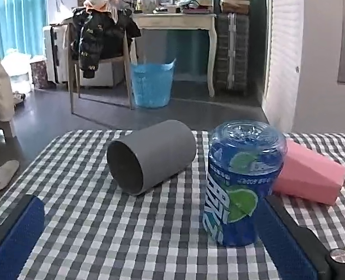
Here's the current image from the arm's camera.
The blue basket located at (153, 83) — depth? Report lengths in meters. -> Its depth is about 2.039 m.
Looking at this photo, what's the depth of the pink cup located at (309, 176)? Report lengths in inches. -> About 11.6 in.
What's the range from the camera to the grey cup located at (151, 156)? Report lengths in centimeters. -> Estimated at 31.3 cm.
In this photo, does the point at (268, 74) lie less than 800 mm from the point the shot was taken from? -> no
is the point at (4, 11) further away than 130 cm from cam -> yes
